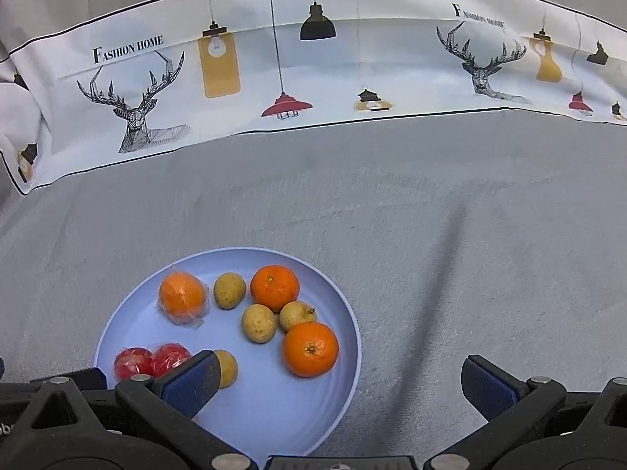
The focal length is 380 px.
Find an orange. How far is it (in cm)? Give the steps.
Position in the image: (310, 347)
Opposite edges: (304, 322), (317, 375)
Apparent size = √((317 − 304)² + (375 − 322)²) = 55 px
Physical size ≈ 3.7 cm
Distance = focal length × physical size / apparent size = 380 × 3.7 / 55 = 25.6 cm
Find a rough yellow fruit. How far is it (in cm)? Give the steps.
Position in the image: (258, 322)
Opposite edges: (259, 304), (259, 343)
Apparent size = 343 − 304 = 39 px
Physical size ≈ 2.9 cm
Distance = focal length × physical size / apparent size = 380 × 2.9 / 39 = 28.3 cm
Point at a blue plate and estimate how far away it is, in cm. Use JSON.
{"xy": [271, 412], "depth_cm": 23.9}
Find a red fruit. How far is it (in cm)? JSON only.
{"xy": [134, 360], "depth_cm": 23.3}
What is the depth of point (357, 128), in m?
0.51
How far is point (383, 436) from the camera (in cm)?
22.7
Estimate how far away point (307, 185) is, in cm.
41.6
